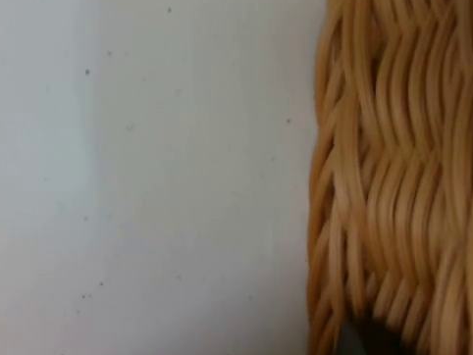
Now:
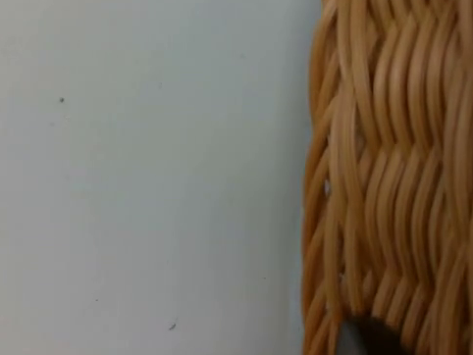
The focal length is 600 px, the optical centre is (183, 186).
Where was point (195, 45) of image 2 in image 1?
out of view
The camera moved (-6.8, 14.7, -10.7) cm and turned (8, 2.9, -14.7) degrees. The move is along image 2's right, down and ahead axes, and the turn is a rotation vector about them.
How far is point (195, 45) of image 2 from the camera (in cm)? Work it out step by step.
Match in image 1: out of view, so can't triangulate
Estimated depth: about 20.8 cm
